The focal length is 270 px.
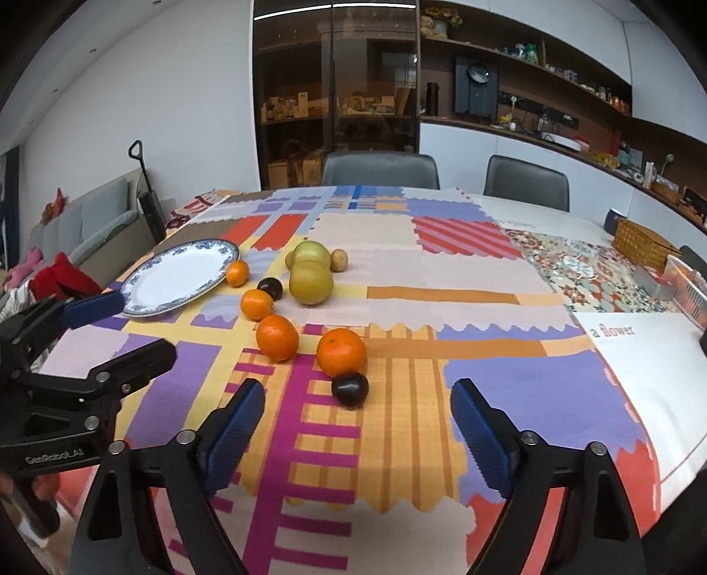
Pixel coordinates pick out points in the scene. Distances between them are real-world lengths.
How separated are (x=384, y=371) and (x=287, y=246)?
282 mm

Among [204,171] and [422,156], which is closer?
[422,156]

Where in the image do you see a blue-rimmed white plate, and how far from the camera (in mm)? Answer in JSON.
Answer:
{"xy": [180, 277], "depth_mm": 351}

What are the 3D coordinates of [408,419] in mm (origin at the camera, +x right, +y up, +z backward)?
(38, -85, -188)

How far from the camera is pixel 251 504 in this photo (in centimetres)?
13.2

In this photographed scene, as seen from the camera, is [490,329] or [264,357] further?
[490,329]

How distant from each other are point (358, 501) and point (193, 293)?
0.297 meters

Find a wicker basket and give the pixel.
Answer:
[641,241]

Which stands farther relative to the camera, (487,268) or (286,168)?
(286,168)

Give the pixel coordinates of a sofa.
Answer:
[79,230]

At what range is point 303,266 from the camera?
0.278 meters

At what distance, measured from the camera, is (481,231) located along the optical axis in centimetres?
48.3

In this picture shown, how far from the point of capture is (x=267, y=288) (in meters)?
0.291

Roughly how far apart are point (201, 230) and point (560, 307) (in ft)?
2.231

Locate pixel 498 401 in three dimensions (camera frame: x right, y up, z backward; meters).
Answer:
(0.116, -0.079, -0.194)

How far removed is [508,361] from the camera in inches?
8.94

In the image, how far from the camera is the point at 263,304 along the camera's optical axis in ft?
0.873

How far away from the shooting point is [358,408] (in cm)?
19.7

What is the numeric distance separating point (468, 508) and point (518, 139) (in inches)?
57.66

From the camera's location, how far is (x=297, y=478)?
151 millimetres
